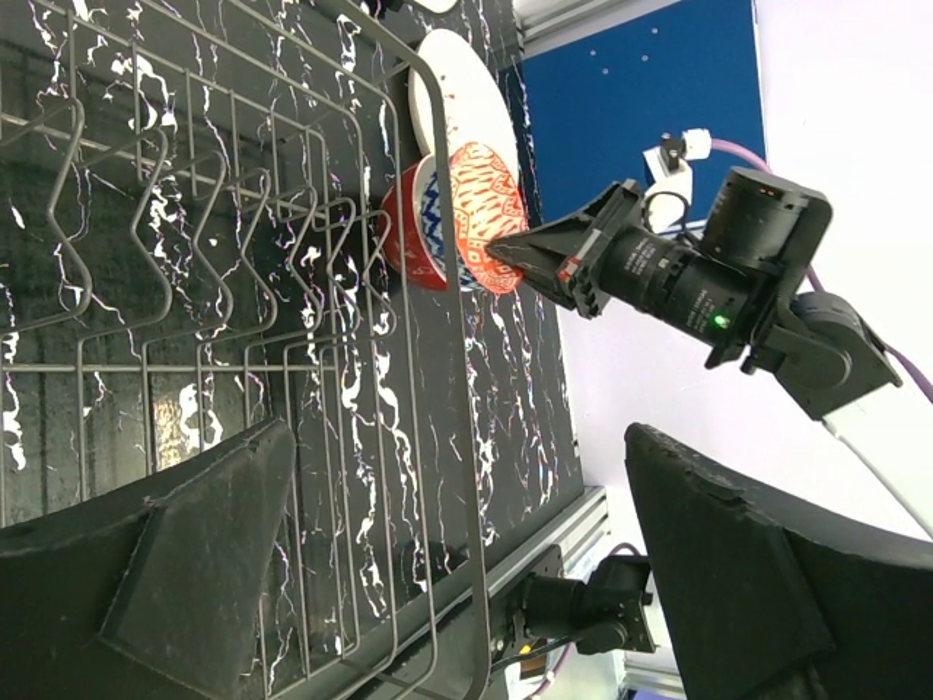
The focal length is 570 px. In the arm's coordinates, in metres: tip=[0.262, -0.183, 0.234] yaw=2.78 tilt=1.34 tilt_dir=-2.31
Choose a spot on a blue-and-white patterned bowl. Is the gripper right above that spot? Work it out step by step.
Blue-and-white patterned bowl: at (429, 222)
Where the gripper would land: (58, 458)
Gap right in the picture ≈ 0.190 m
Gap up in the picture ≈ 0.190 m
Picture right, in the arm's axes = (cos(yaw), sin(yaw)) = (cos(2.78), sin(2.78)) = (-0.935, 0.354)
Picture up, in the arm's axes = (-sin(yaw), cos(yaw)) = (-0.354, -0.935)
Move = gap right × picture right + gap up × picture up = 0.190 × (-0.935, 0.354) + 0.190 × (-0.354, -0.935) = (-0.245, -0.110) m
New position = tip + move = (0.262, -0.183) + (-0.245, -0.110) = (0.017, -0.293) m
Length of the move = √((-0.245)² + (-0.110)²) = 0.269 m
Lined up (within 0.02 m)? 0.269 ≥ 0.02, so no
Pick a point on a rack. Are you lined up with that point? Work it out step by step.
Rack: at (270, 181)
Where the gripper would land: (58, 458)
Gap right in the picture ≈ 0.095 m
Gap up in the picture ≈ 0.196 m
Picture right, in the arm's axes = (cos(yaw), sin(yaw)) = (cos(2.78), sin(2.78)) = (-0.935, 0.354)
Picture up, in the arm's axes = (-sin(yaw), cos(yaw)) = (-0.354, -0.935)
Move = gap right × picture right + gap up × picture up = 0.095 × (-0.935, 0.354) + 0.196 × (-0.354, -0.935) = (-0.158, -0.150) m
New position = tip + move = (0.262, -0.183) + (-0.158, -0.150) = (0.104, -0.333) m
Length of the move = √((-0.158)² + (-0.150)²) = 0.218 m
Lined up (within 0.02 m)? 0.218 ≥ 0.02, so no
